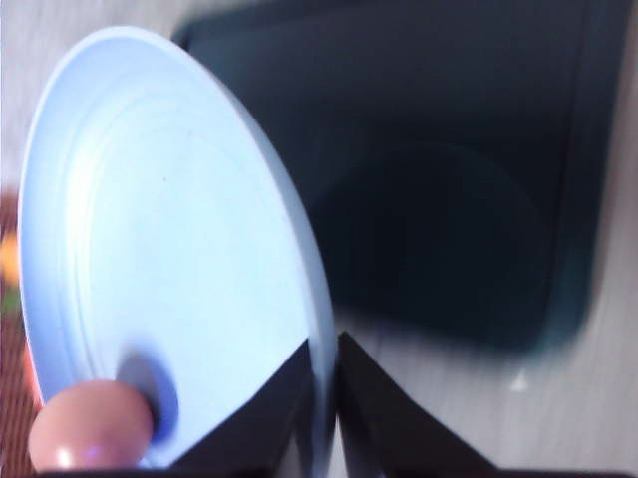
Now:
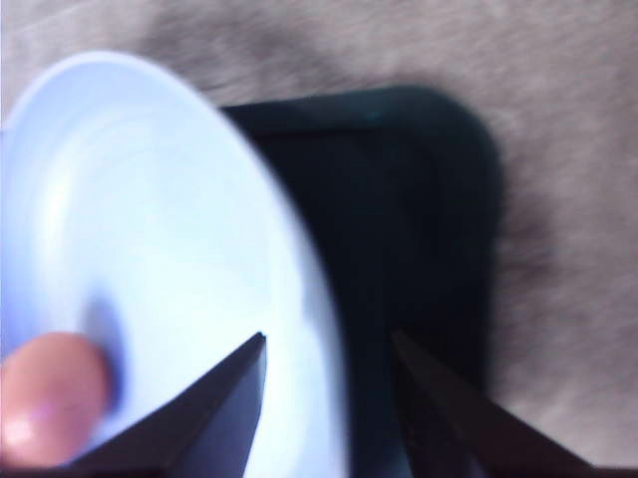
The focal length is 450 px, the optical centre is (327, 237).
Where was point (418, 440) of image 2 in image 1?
on the gripper
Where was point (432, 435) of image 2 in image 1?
on the gripper
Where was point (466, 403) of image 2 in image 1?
on the gripper
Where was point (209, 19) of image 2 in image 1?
out of view
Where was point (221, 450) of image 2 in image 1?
on the gripper
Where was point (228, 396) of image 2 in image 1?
on the gripper
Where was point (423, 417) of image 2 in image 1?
on the gripper
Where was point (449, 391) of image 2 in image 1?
on the gripper
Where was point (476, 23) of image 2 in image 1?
out of view
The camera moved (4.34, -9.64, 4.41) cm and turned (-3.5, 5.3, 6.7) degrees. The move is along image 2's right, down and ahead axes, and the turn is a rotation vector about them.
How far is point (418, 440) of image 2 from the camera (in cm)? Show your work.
In image 1: it moves with the camera, so can't triangulate
Depth by eye: about 9.8 cm
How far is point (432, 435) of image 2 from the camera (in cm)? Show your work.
In image 1: it moves with the camera, so can't triangulate
Depth by eye: about 8.9 cm
